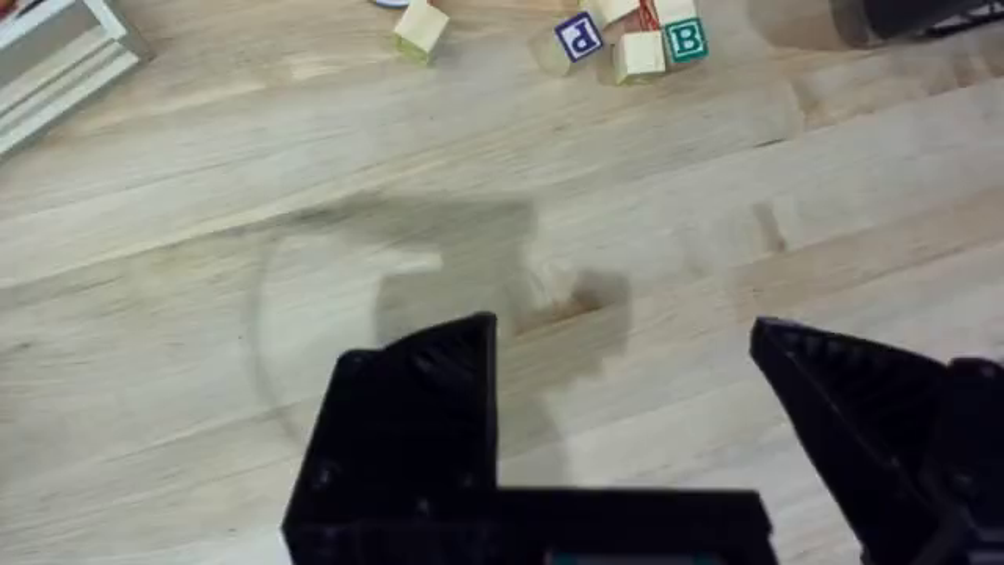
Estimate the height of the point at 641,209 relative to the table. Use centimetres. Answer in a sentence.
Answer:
Its height is 0.0 centimeters.
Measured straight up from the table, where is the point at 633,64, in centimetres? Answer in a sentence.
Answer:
Its height is 3.0 centimeters.
